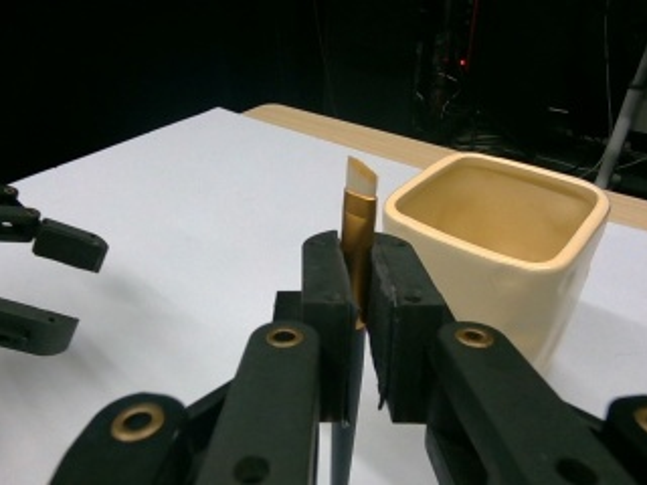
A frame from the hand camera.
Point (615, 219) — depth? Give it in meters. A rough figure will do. Roughly 0.41 meters.
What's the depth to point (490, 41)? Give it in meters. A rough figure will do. Close to 1.84 meters.
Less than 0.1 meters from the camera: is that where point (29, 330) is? no
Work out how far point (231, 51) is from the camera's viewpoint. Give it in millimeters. About 1435 millimeters from the camera.
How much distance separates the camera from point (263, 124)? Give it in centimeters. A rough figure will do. I'd say 59 centimeters.
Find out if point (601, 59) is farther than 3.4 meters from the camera no
